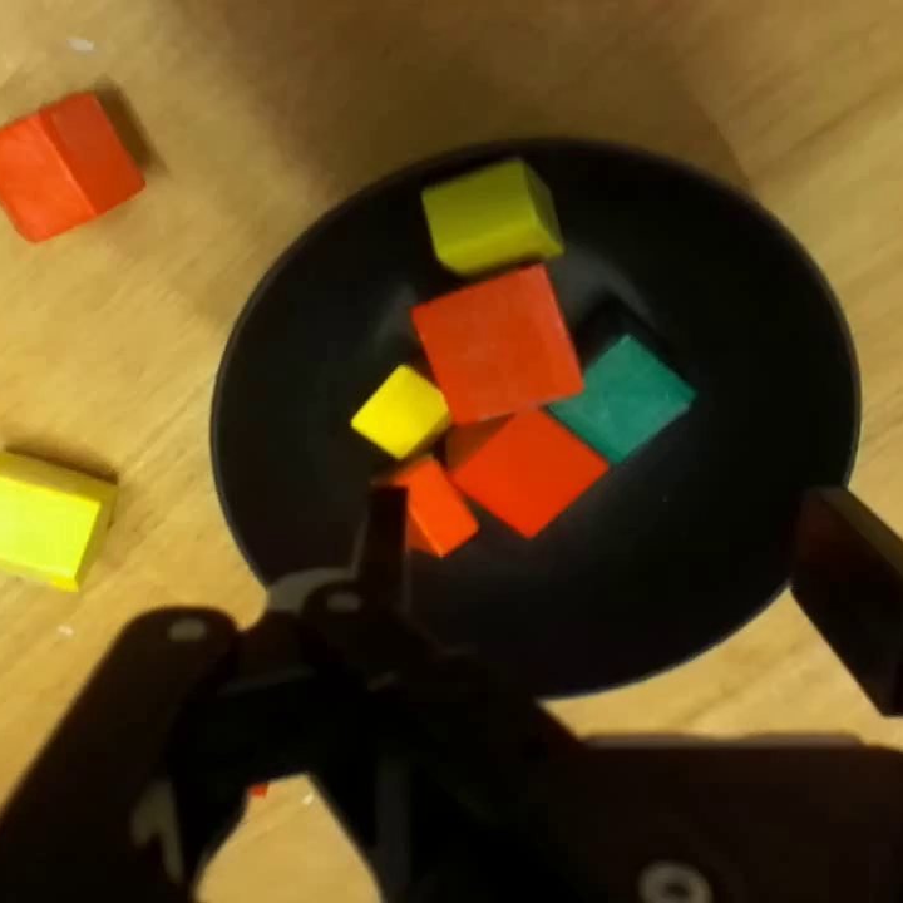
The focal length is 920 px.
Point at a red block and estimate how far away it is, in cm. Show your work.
Pixel: (494, 336)
Endpoints: (431, 371), (564, 325)
Size in the image = √((564 − 431)² + (371 − 325)²) = 141 px
Real size ≈ 3.9 cm
Depth = focal length × real size ÷ size in the image = 920 × 3.9 ÷ 141 = 25.4 cm
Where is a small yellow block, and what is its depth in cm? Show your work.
Pixel: (31, 516)
Endpoints: (13, 573), (48, 463)
Size in the image = √((48 − 13)² + (573 − 463)²) = 115 px
Real size ≈ 3.7 cm
Depth = focal length × real size ÷ size in the image = 920 × 3.7 ÷ 115 = 29.6 cm
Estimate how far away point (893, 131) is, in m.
0.266
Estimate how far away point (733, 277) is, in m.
0.252
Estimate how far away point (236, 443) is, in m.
0.245
